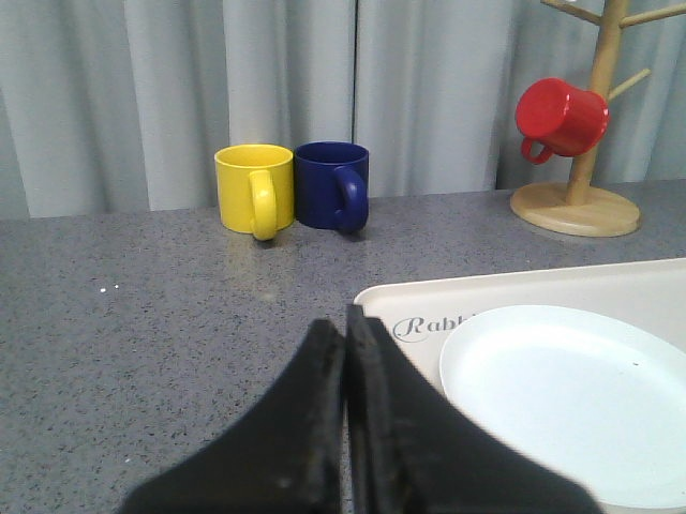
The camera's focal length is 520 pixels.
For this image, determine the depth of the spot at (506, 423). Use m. 0.344
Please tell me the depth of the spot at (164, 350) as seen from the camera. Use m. 0.409
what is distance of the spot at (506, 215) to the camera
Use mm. 653
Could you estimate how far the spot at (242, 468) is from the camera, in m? 0.063
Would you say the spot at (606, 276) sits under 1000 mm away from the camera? Yes.
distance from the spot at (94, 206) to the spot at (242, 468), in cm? 66.7
